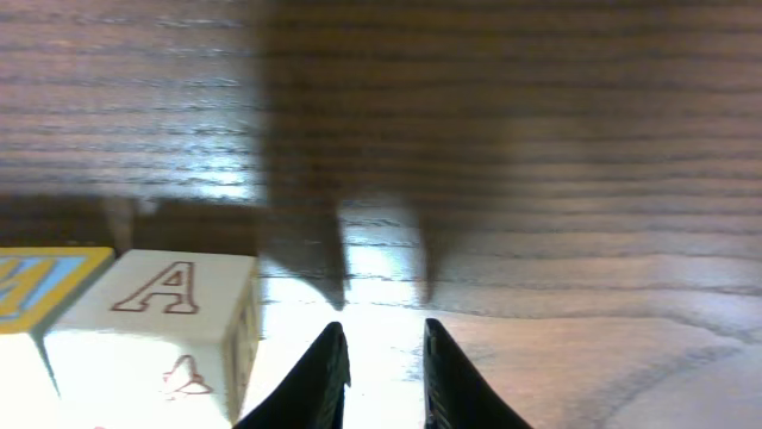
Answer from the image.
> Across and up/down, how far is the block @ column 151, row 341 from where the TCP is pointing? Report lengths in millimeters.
left 41 mm and up 20 mm
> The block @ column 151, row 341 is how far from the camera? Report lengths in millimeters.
71 mm
